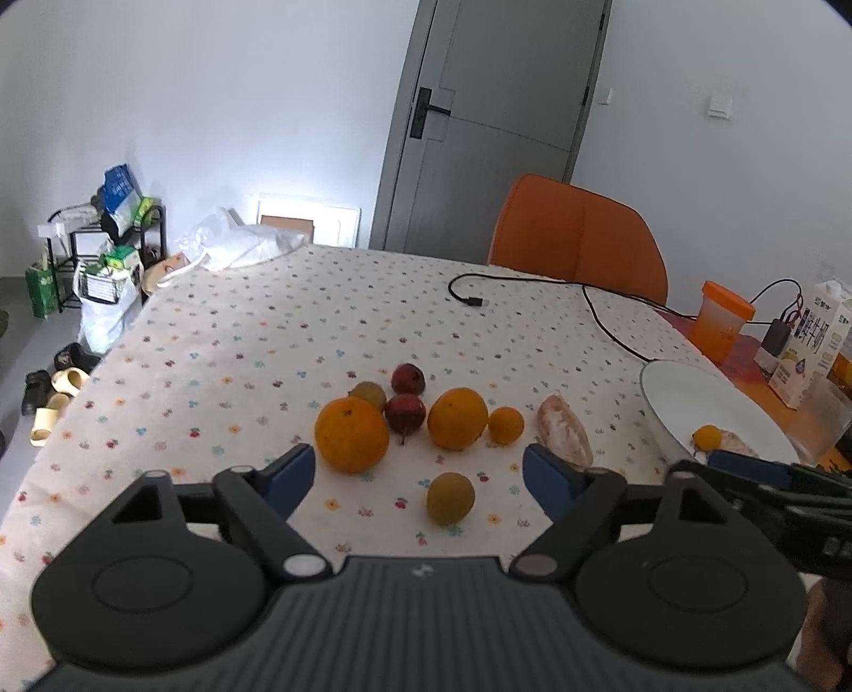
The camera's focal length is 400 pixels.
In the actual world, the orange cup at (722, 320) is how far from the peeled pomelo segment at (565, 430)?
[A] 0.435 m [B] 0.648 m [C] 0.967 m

A

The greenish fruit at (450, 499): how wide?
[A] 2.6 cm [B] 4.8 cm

A

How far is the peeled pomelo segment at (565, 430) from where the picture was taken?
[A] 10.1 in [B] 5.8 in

A

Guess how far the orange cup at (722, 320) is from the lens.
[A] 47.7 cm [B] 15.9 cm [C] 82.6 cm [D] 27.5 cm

A

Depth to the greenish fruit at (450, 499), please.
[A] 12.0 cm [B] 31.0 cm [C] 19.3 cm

C

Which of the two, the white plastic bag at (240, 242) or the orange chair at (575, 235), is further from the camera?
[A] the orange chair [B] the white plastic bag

A

